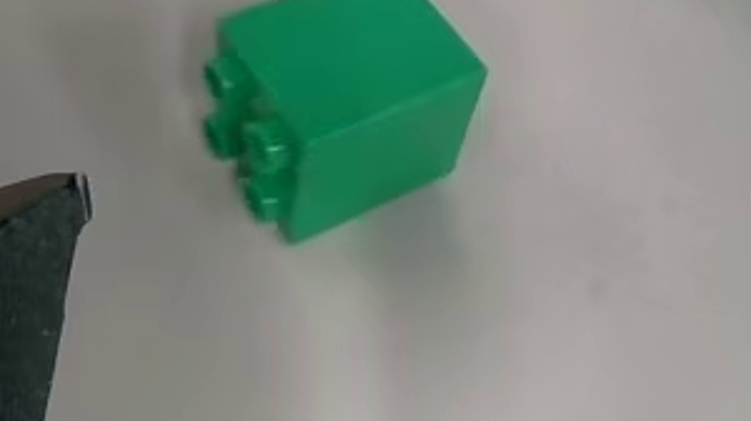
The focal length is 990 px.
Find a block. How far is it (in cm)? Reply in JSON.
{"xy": [346, 98], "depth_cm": 17.2}
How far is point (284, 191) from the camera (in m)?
0.18
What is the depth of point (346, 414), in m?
0.17
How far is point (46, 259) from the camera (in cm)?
9.2
